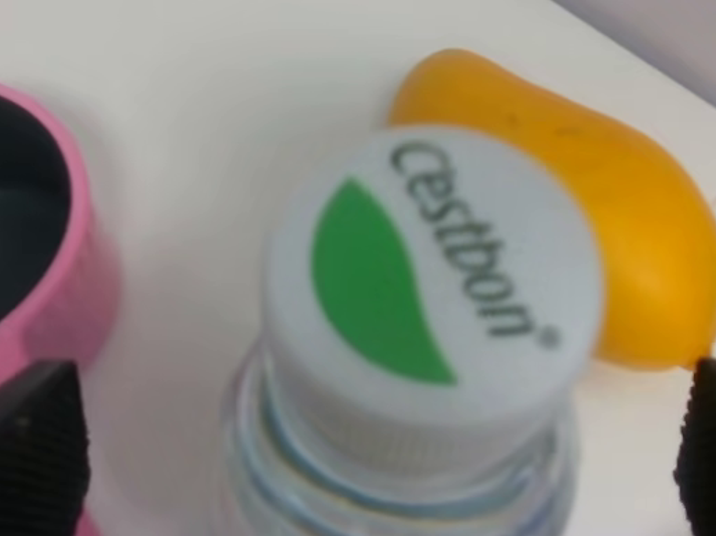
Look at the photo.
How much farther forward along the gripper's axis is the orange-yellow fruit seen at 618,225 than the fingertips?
Roughly 11.1 cm.

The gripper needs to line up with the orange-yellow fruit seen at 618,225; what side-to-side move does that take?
About 6.9 cm right, I think.

